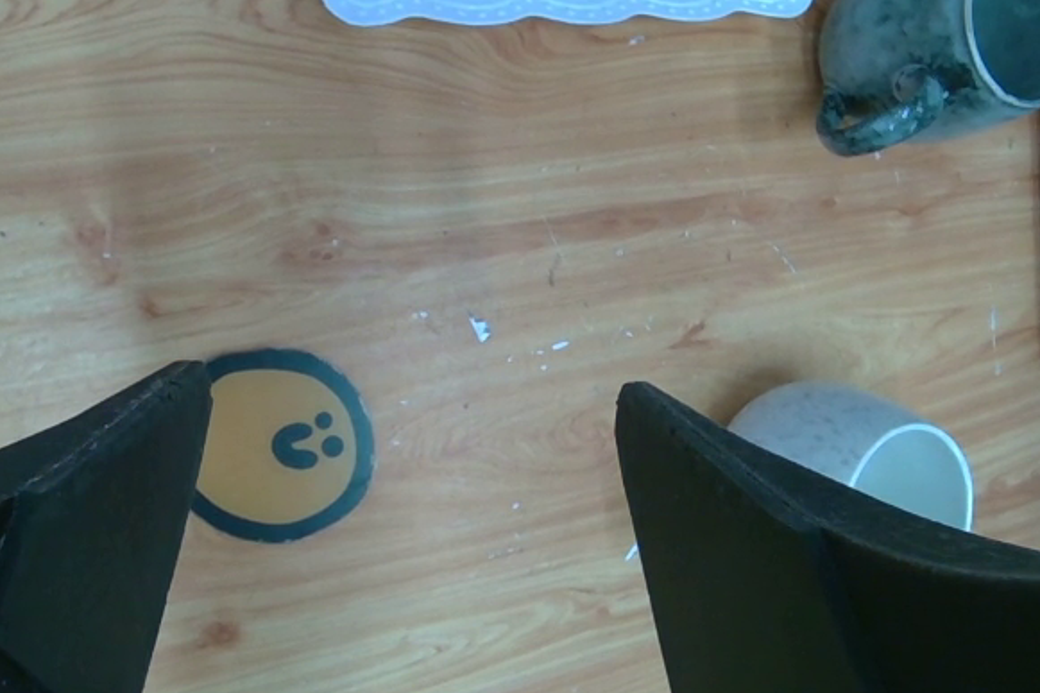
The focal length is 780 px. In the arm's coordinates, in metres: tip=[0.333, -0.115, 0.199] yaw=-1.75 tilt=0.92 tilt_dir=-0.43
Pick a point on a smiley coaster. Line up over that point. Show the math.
Smiley coaster: pixel (287, 464)
Where the gripper would land: (280, 339)
Offset right in the picture ≈ 0.005 m
Offset up in the picture ≈ -0.054 m
Picture right, in the arm's axes = (cos(yaw), sin(yaw)) = (cos(-1.75), sin(-1.75)) = (-0.178, -0.984)
Picture up, in the arm's axes = (-sin(yaw), cos(yaw)) = (0.984, -0.178)
Move = offset right × picture right + offset up × picture up = 0.005 × (-0.178, -0.984) + (-0.054) × (0.984, -0.178) = (-0.054, 0.005) m
New position = tip + move = (0.333, -0.115) + (-0.054, 0.005) = (0.279, -0.110) m
Distance to move = √((-0.054)² + 0.005²) = 0.054 m
Lined up before moving (within 0.02 m)? 0.054 ≥ 0.02, so no
